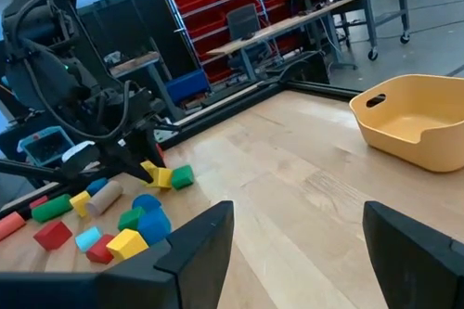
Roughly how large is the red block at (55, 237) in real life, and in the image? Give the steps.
Actual size ≈ 3.7 cm
Edge pixels: (44, 226), (62, 244)
Size in the image = sqrt((62 - 44)^2 + (244 - 226)^2) = 25 px
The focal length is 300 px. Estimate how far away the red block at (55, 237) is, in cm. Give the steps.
Depth = focal length * actual size / size in the image = 300 * 3.7 / 25 = 44.4 cm
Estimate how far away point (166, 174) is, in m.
0.478
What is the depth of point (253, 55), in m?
3.571
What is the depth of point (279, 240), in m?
0.303
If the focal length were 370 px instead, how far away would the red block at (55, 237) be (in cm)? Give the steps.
Depth = focal length * actual size / size in the image = 370 * 3.7 / 25 = 54.8 cm
